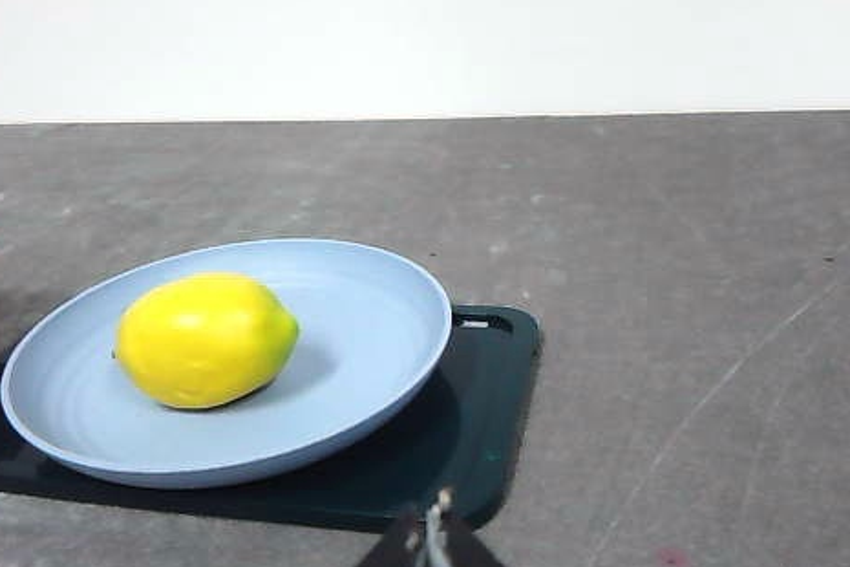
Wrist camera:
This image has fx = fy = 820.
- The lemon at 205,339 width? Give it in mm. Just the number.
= 73
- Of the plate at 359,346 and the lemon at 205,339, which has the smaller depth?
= lemon
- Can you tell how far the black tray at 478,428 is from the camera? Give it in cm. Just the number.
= 34.7
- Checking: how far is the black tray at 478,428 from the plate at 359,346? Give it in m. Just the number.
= 0.082
